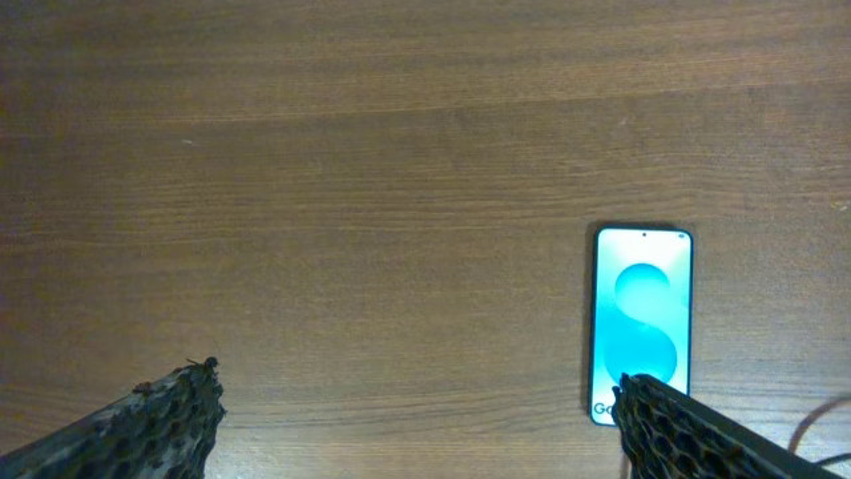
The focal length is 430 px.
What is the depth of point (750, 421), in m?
0.340
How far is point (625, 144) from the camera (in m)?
0.360
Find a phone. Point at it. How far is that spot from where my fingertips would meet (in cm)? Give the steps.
Where the fingertips would meet: pixel (421, 393), depth ≈ 9.5 cm
Phone: pixel (642, 254), depth ≈ 34.4 cm
Ahead = object depth - fingertip depth = 34.4 - 9.5 = 24.9 cm
Right of the fingertips ≈ 17.4 cm
Down from the fingertips ≈ -2.2 cm
Straight-line distance = sqrt(ahead^2 + right^2 + down^2) = sqrt(24.9^2 + 17.4^2 + (-2.2)^2) = 30.5 cm
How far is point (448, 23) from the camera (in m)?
0.377
